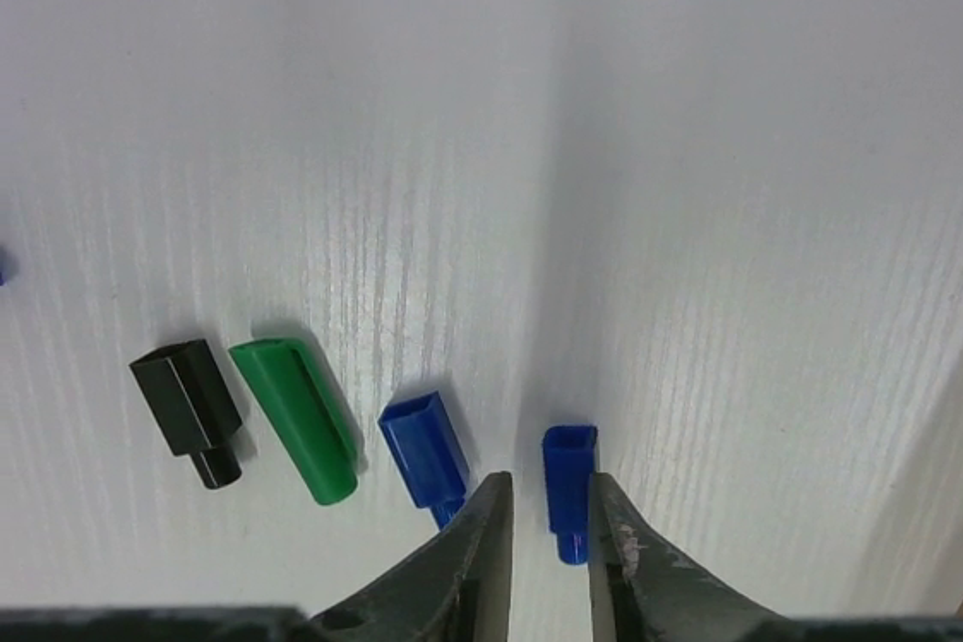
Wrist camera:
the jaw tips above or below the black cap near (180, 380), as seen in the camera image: Below.
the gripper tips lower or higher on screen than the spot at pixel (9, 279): Lower.
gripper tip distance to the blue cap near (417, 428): 3.2 centimeters.
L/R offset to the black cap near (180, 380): Left: 8.0 centimeters.
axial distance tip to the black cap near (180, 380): 1.6 centimeters.
